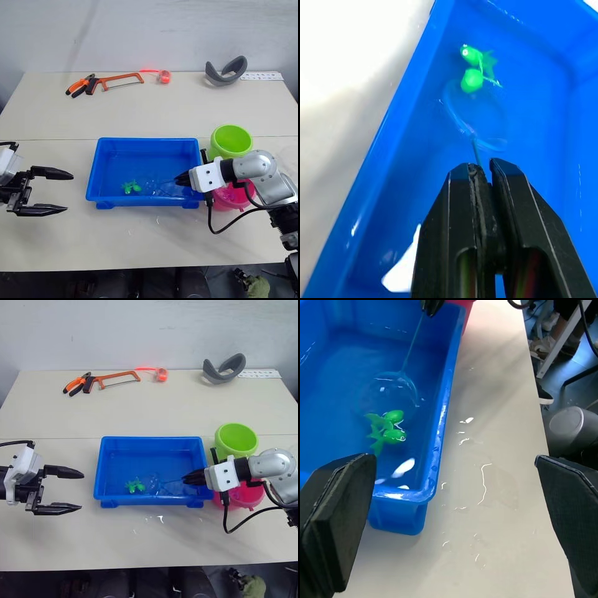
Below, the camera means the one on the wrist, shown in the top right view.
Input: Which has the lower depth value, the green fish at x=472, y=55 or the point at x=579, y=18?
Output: green fish at x=472, y=55
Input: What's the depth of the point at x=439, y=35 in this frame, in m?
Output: 0.155
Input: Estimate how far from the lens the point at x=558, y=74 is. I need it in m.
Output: 0.268
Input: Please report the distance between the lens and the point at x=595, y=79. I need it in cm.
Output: 24.7
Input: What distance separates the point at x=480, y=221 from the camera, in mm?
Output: 62
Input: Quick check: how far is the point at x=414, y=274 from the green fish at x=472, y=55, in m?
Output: 0.185
